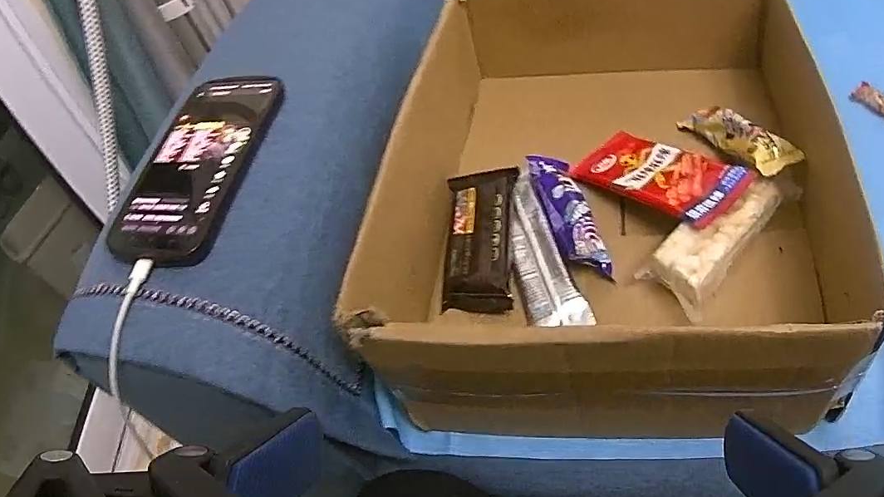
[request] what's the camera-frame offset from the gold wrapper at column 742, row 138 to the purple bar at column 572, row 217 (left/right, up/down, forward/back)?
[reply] left by 12.6 cm, then down by 6.0 cm, then back by 0.3 cm
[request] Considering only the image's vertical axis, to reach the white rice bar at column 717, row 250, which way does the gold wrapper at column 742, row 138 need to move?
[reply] down
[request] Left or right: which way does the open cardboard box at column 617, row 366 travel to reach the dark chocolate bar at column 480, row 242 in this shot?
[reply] left
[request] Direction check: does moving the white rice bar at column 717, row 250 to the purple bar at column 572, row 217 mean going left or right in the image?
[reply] left
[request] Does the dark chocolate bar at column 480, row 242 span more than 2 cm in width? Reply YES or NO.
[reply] YES
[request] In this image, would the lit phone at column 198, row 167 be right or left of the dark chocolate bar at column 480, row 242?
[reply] left
